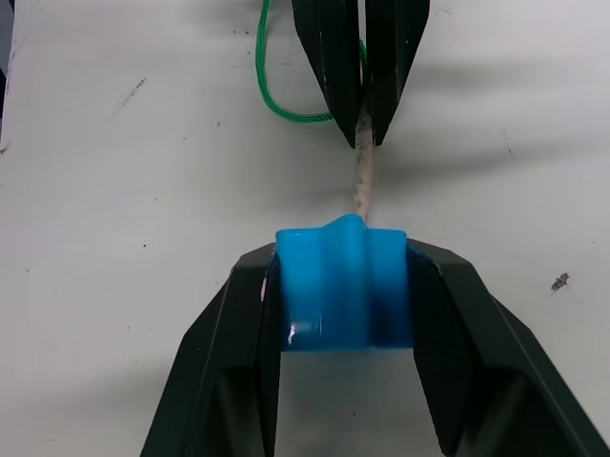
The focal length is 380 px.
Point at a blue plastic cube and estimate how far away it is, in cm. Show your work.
Pixel: (344, 283)
Endpoints: (339, 217), (347, 350)
Size in pixels = √((347 - 339)² + (350 - 217)²) = 133 px
Real size ≈ 2.9 cm
Distance = focal length × real size / size in pixels = 380 × 2.9 / 133 = 8.3 cm
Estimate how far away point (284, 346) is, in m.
0.081
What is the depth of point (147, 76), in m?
0.137
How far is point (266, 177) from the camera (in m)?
0.119
